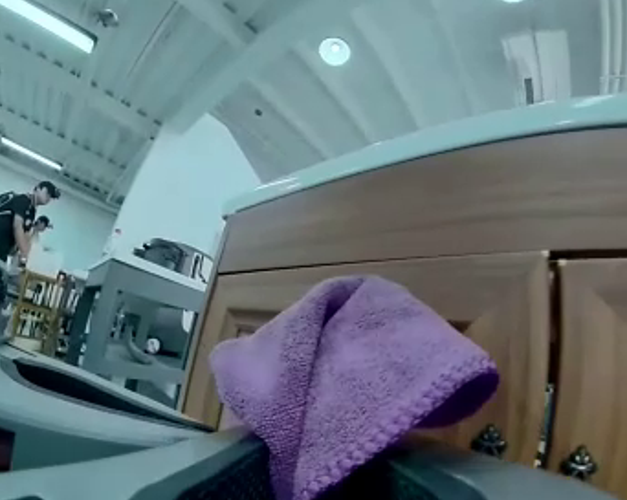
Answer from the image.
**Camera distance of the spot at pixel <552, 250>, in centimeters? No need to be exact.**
I'd estimate 11 centimeters.

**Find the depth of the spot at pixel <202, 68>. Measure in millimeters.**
The spot at pixel <202, 68> sits about 2566 millimeters away.

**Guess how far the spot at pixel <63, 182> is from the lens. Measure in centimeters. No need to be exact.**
Close to 387 centimeters.

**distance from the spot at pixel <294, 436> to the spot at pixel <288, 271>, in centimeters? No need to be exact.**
About 14 centimeters.

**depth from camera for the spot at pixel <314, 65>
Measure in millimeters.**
Roughly 4051 millimeters.

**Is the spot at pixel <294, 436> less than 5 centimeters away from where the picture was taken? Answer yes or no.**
no

